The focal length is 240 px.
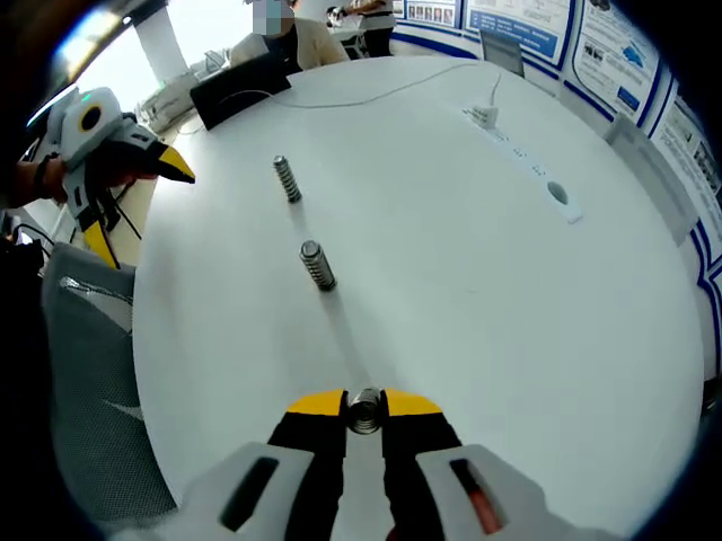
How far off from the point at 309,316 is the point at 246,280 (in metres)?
0.075

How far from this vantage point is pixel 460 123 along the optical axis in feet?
0.981

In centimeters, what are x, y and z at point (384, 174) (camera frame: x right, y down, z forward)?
(2.1, -11.9, 25.0)

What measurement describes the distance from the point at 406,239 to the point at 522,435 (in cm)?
20.6

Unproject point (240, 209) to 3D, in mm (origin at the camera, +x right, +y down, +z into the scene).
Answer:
(-147, -83, 244)

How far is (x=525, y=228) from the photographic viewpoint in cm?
21.2

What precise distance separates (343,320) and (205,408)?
0.506 feet

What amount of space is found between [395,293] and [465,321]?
0.062m

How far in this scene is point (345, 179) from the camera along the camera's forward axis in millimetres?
249

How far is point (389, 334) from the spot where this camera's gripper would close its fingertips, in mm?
58

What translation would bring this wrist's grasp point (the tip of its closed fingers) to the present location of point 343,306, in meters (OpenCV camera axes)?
(-0.022, -0.041, 0.064)

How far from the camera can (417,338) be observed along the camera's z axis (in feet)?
0.575

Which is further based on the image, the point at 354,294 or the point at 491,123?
the point at 491,123

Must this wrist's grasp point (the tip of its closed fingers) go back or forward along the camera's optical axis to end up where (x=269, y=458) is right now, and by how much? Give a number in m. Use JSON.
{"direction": "back", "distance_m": 0.077}

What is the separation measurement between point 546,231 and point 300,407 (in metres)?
0.285

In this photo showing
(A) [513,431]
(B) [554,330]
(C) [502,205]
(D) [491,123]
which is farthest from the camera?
(D) [491,123]

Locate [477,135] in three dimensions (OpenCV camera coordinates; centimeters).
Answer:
(17.0, -21.9, 28.4)

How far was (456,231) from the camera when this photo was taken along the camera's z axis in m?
0.213

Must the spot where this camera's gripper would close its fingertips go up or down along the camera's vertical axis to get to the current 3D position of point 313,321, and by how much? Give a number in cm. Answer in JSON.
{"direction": "up", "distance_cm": 2.8}

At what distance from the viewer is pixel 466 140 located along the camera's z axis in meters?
0.278

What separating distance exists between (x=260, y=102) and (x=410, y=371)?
1.992 feet

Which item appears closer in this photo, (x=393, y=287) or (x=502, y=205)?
(x=393, y=287)

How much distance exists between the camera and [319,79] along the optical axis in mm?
425

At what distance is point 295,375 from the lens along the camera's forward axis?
0.168 metres

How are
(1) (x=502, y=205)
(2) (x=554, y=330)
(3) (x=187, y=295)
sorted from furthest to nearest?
1. (1) (x=502, y=205)
2. (3) (x=187, y=295)
3. (2) (x=554, y=330)

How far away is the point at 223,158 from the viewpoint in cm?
30.2

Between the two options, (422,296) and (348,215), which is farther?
(348,215)
